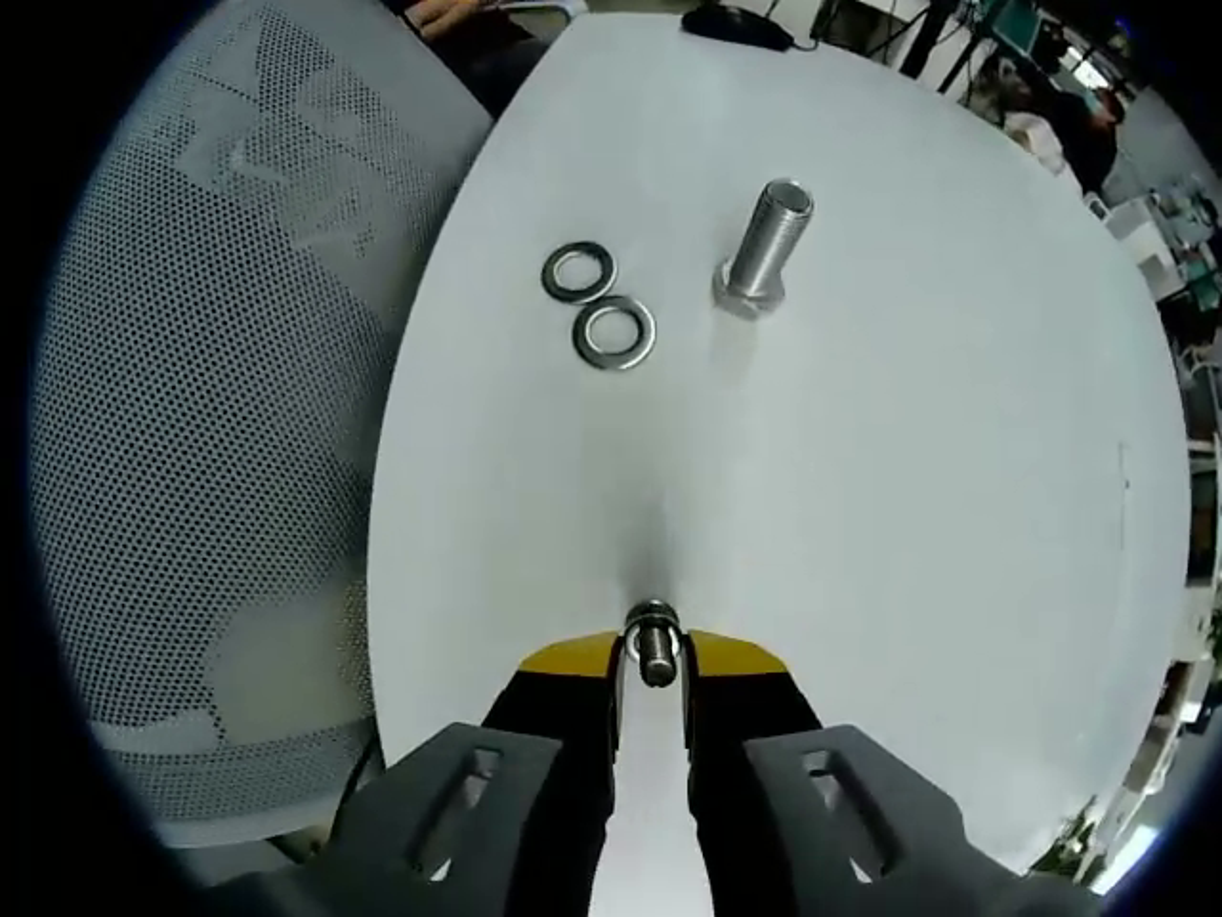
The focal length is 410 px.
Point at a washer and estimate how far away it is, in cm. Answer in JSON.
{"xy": [617, 304], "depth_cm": 17.3}
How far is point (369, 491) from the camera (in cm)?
18.6
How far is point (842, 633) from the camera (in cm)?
15.2
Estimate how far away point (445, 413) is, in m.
0.168
